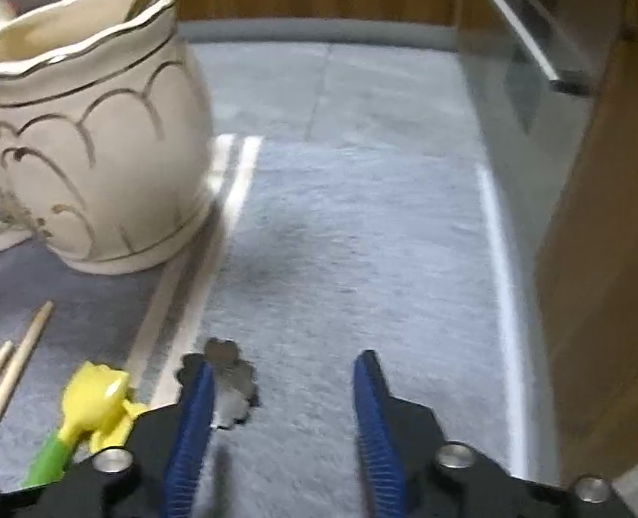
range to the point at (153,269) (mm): 184
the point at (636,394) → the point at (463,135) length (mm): 914
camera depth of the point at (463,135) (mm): 1156
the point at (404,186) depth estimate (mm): 214
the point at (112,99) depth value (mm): 129
